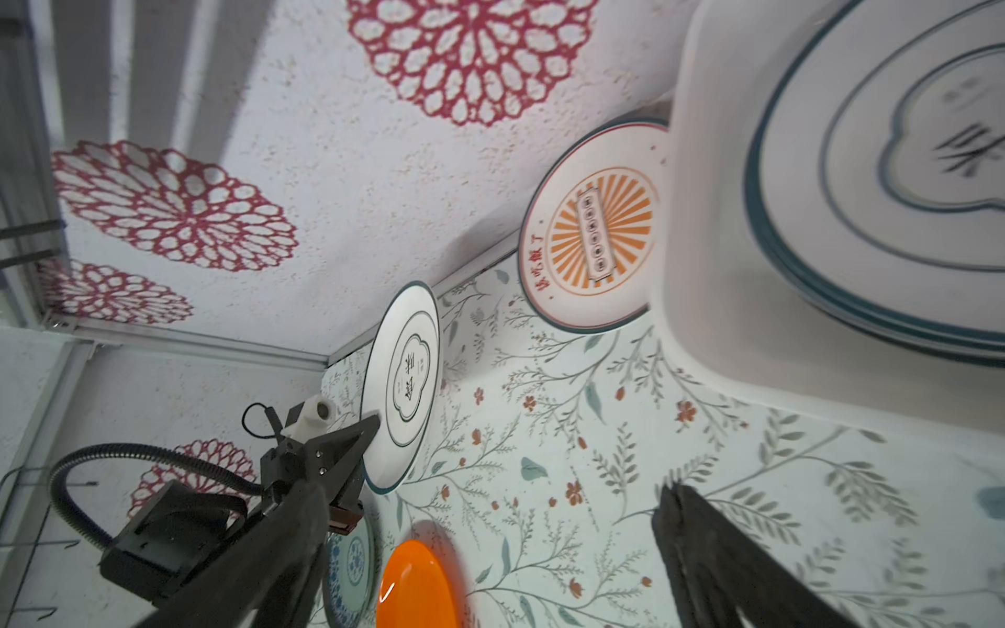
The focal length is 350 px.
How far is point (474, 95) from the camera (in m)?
0.293
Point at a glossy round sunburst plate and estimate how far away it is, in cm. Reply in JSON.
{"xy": [588, 234], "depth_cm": 32.5}
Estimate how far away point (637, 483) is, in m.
0.249
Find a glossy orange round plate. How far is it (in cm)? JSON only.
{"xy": [416, 598], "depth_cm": 37.6}
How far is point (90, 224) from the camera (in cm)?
38.5
